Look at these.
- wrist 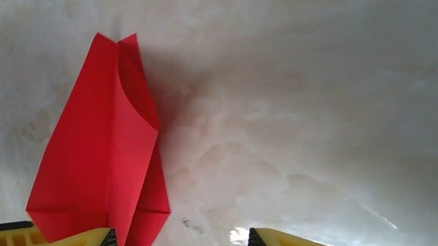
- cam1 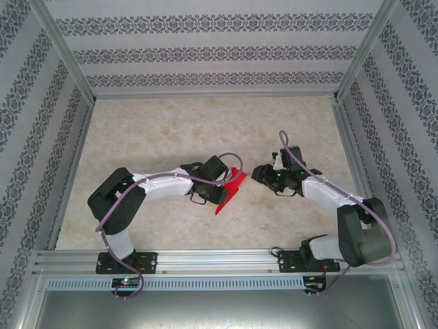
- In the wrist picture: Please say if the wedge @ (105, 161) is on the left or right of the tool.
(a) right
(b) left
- b
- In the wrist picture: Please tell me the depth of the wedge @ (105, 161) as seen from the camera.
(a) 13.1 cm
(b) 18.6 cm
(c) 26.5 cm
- b
